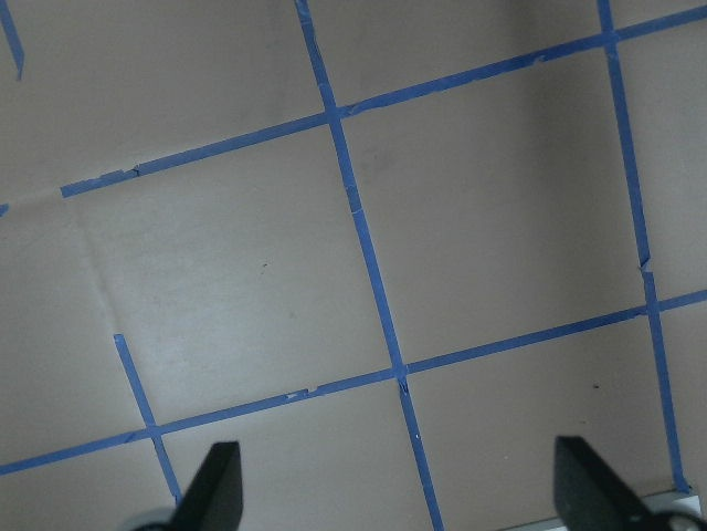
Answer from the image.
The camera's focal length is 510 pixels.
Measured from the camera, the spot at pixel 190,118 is 43.9 cm away.
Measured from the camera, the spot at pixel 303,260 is 46.3 cm away.
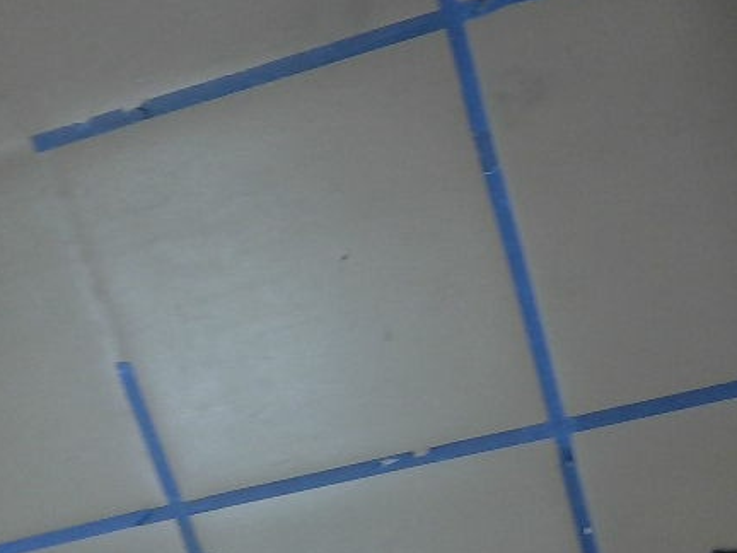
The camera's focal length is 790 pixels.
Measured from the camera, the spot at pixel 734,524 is 45.8 cm away.
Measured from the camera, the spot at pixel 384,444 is 47.8 cm away.
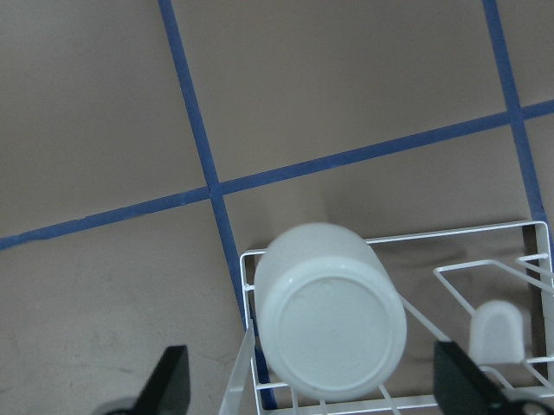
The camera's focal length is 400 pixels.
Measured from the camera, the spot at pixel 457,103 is 30.2 cm away.
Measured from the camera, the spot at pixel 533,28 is 29.6 cm away.
